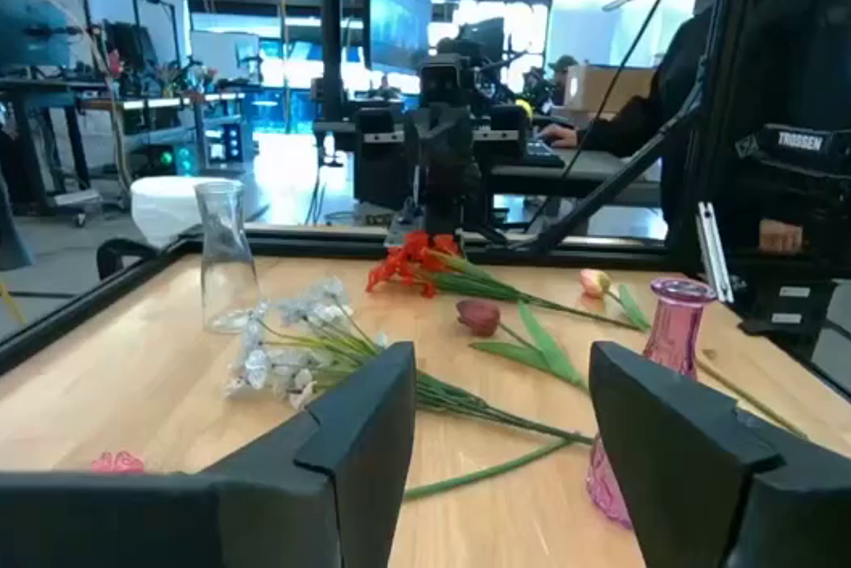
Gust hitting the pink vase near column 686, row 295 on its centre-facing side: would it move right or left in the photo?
Right
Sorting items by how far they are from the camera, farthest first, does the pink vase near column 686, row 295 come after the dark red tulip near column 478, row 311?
Yes
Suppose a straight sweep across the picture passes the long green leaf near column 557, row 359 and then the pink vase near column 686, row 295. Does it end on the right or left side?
Right
